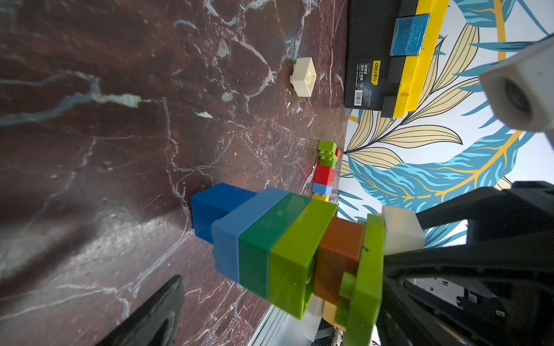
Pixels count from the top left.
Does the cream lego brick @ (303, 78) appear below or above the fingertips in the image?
In the image, the cream lego brick @ (303, 78) is above the fingertips.

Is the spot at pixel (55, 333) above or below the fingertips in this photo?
The spot at pixel (55, 333) appears below the fingertips in the photo.

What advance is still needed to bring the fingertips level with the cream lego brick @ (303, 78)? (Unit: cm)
Around 20.0 cm to go.

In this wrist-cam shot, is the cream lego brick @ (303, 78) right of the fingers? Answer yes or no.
yes

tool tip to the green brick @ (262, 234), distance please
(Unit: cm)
Roughly 2.2 cm.

